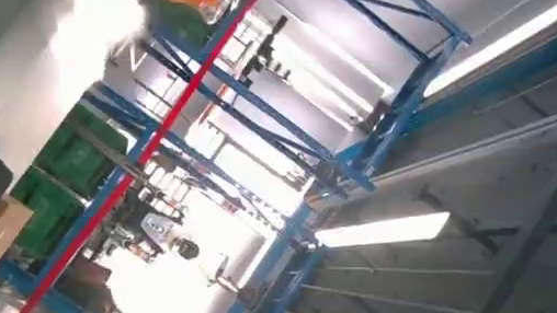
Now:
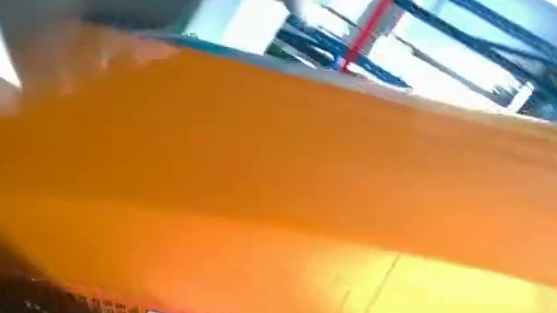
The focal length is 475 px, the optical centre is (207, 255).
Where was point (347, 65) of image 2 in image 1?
[159, 138]
